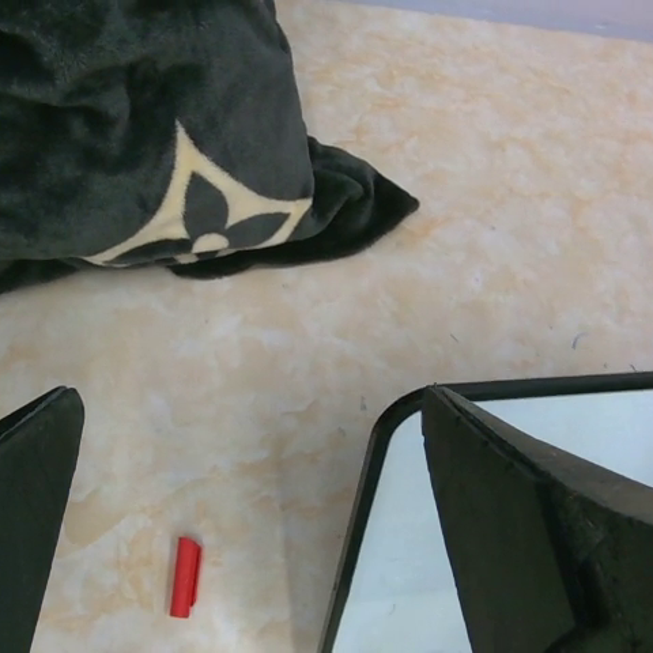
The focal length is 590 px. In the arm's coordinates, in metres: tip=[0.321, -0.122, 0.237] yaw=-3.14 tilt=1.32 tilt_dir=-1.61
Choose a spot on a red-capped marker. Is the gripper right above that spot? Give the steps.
Red-capped marker: at (187, 574)
Spot straight below the gripper: (188, 521)
Error right in the picture ≈ 0.000 m
Error up in the picture ≈ -0.029 m
Picture right, in the arm's axes = (cos(yaw), sin(yaw)) = (cos(-3.14), sin(-3.14)) = (-1.000, -0.002)
Picture up, in the arm's axes = (-sin(yaw), cos(yaw)) = (0.002, -1.000)
Move = error right × picture right + error up × picture up = 0.000 × (-1.000, -0.002) + (-0.029) × (0.002, -1.000) = (0.000, 0.029) m
New position = tip + move = (0.321, -0.122) + (0.000, 0.029) = (0.321, -0.093) m
Length of the move = √(0.000² + 0.029²) = 0.029 m
Lined up (within 0.02 m)? 0.029 ≥ 0.02, so no
